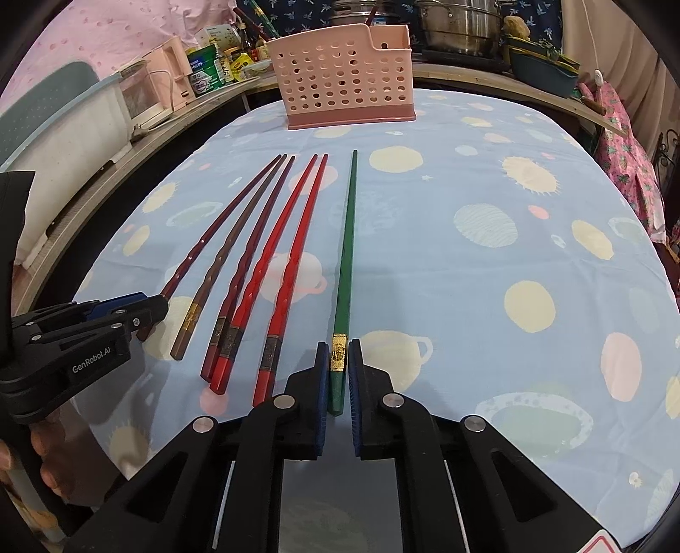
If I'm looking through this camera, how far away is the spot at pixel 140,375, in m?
0.135
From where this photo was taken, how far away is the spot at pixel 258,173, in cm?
25.9
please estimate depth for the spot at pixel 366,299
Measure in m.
0.146
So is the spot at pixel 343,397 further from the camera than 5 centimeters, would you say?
yes
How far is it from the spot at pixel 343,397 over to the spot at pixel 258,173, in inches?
9.6
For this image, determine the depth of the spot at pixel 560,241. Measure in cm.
14.3
